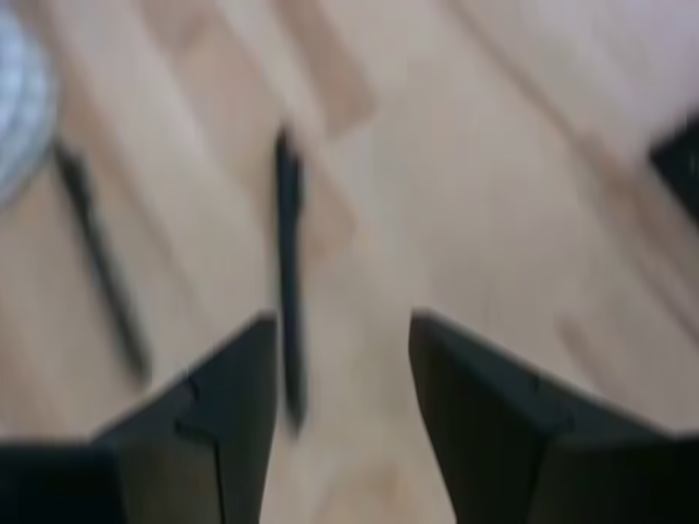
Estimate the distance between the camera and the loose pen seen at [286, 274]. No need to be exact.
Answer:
0.23 meters
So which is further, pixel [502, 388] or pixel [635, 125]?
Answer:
Pixel [635, 125]
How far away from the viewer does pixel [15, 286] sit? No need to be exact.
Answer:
0.25 meters
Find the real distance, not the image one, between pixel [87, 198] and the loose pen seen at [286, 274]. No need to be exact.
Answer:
0.12 meters
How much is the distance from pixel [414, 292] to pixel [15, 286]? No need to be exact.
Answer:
0.21 meters
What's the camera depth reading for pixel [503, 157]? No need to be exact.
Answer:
0.23 meters
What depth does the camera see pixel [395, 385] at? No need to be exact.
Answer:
0.22 meters
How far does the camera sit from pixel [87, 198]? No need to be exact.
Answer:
0.25 meters
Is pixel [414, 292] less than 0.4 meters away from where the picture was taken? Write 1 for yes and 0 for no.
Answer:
1
